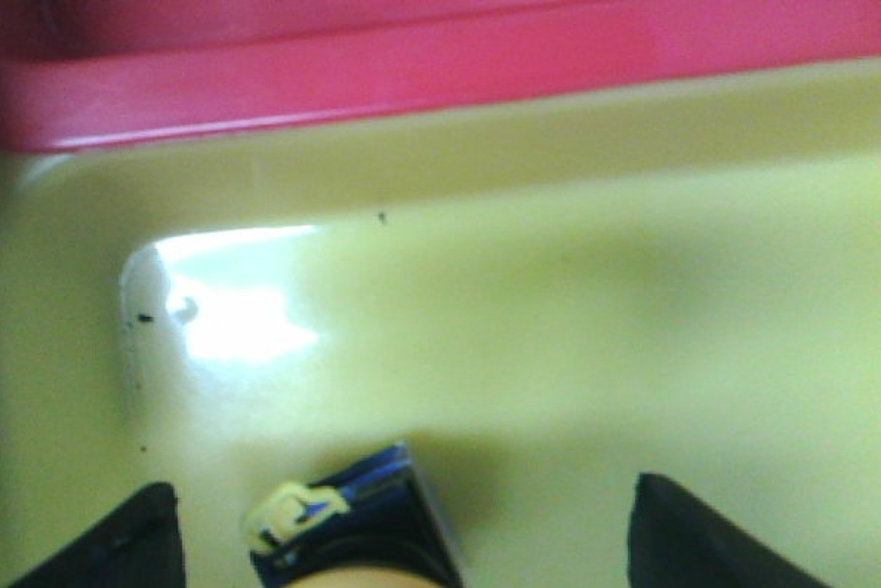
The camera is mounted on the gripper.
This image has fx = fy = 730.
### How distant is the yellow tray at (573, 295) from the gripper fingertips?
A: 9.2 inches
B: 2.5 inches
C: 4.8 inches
B

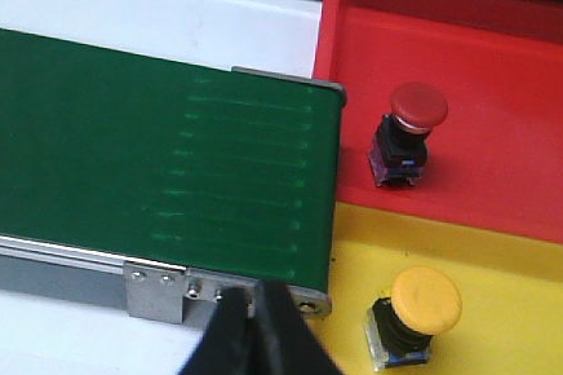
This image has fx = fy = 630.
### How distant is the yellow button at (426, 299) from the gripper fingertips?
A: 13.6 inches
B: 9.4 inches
B

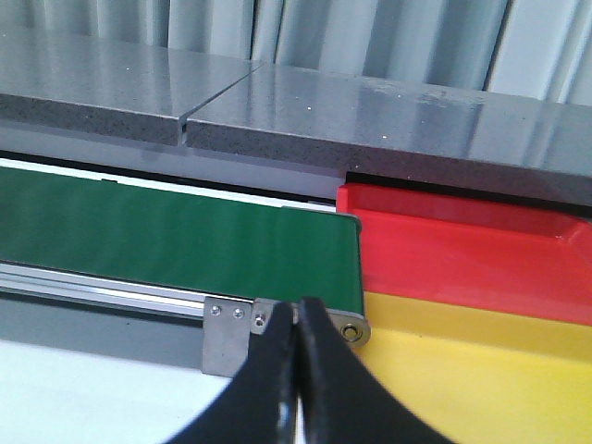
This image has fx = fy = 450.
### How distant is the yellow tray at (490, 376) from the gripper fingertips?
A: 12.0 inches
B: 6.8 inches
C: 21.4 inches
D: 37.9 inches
A

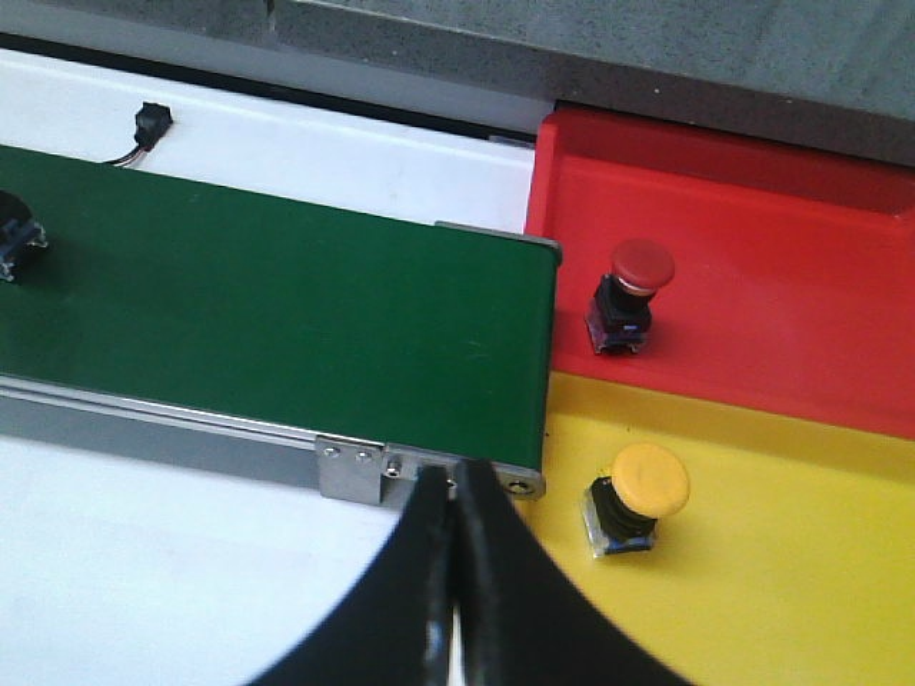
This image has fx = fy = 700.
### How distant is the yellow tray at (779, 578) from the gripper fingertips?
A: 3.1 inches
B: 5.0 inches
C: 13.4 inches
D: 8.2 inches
C

